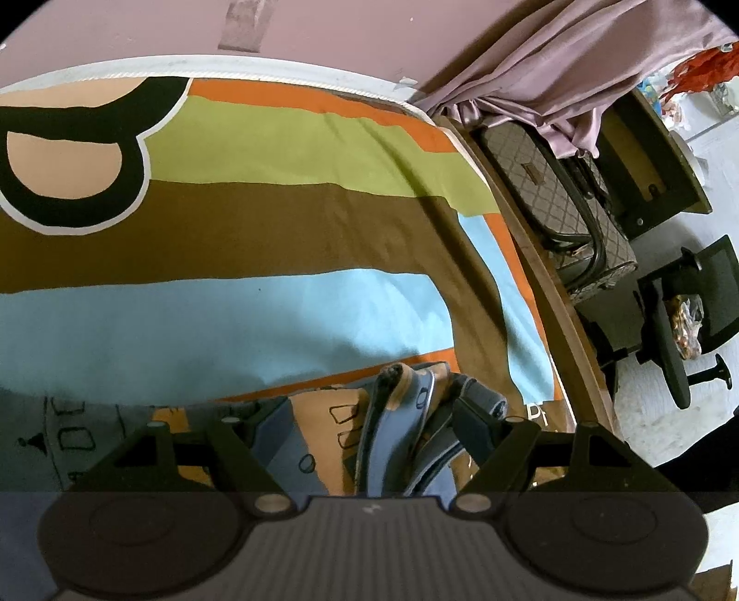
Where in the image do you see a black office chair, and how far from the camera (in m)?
(663,346), 0.976 m

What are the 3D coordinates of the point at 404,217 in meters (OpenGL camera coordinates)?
(0.024, 0.082, -0.268)

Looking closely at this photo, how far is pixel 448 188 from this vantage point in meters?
0.307

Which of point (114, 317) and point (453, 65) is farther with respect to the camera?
point (453, 65)

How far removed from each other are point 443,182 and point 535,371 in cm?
19.9

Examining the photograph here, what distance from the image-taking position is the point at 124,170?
143 millimetres

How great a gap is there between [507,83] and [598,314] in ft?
4.993

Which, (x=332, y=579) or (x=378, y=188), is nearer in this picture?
(x=332, y=579)

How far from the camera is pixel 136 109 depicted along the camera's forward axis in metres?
0.151

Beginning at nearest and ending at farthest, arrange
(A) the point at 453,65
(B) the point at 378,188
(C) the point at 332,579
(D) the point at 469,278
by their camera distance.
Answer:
(C) the point at 332,579
(B) the point at 378,188
(D) the point at 469,278
(A) the point at 453,65

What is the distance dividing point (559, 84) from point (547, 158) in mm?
128

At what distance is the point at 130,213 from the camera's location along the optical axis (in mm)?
142

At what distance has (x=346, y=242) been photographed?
0.735ft

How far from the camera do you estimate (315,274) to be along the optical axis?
0.203 metres

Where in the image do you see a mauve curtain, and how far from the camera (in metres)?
[554, 60], 0.325 metres

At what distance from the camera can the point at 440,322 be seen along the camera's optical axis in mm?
254

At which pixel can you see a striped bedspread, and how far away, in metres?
(276,222), 0.199 metres

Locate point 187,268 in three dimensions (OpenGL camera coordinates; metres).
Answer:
(-0.096, 0.027, -0.157)

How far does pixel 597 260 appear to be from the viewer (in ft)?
1.405

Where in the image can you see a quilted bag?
(554, 198)

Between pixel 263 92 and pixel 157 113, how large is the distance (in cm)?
9.4
